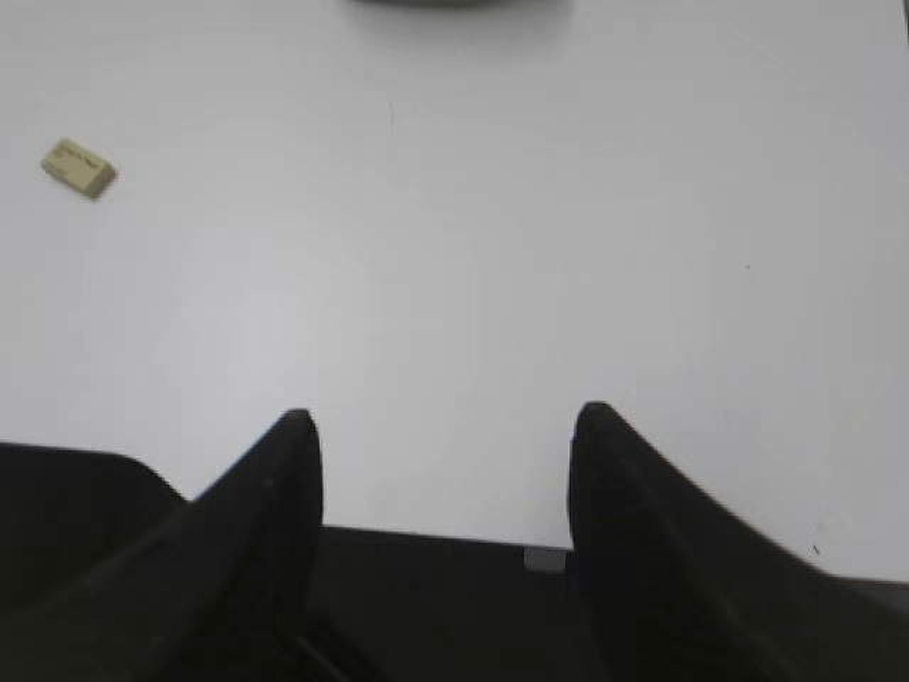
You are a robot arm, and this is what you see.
Question: depth from camera for the yellow eraser
I need it in millimeters.
Answer: roughly 381 millimeters

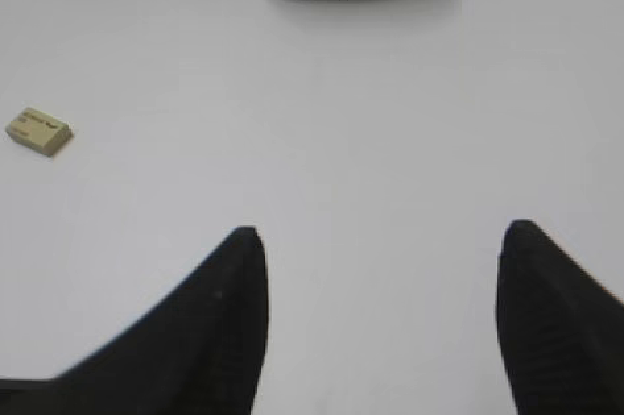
Question: depth from camera for the yellow eraser
I need it in millimeters.
Answer: roughly 397 millimeters

